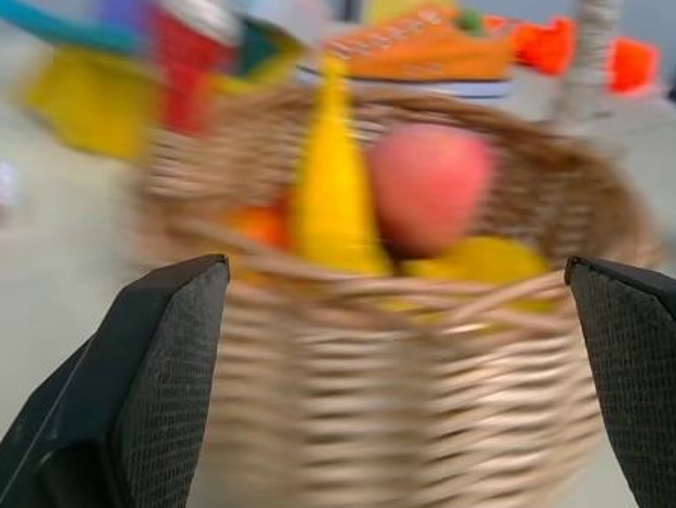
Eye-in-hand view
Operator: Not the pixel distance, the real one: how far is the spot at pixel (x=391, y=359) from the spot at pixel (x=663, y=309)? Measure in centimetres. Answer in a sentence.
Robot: Measured in 3D, the distance from the spot at pixel (x=391, y=359) to the spot at pixel (x=663, y=309) is 10.3 cm.
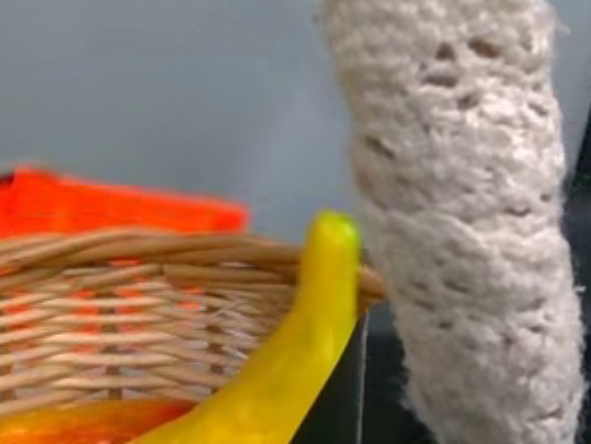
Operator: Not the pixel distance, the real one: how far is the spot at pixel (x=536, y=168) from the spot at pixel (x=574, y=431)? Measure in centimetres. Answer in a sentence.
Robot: Measured in 3D, the distance from the spot at pixel (x=536, y=168) to the spot at pixel (x=574, y=431) is 2.1 cm.
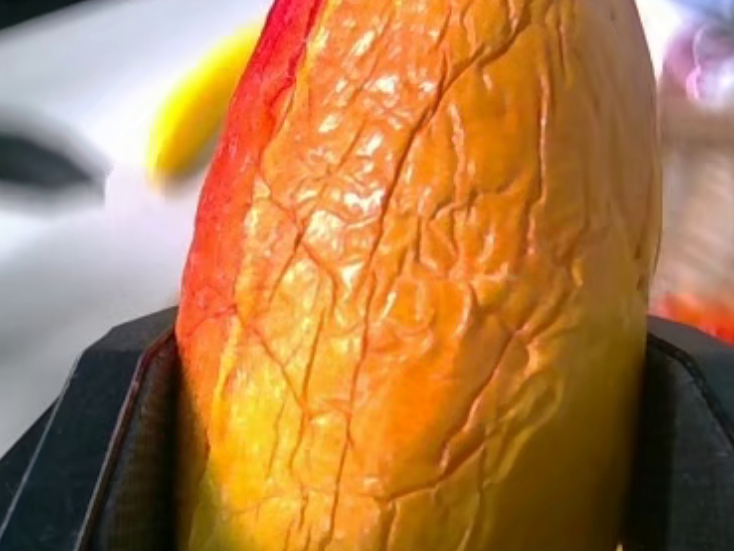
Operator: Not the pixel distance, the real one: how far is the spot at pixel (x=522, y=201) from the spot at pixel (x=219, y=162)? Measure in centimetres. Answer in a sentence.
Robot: Measured in 3D, the distance from the spot at pixel (x=522, y=201) to the spot at pixel (x=219, y=162) is 3.1 cm.
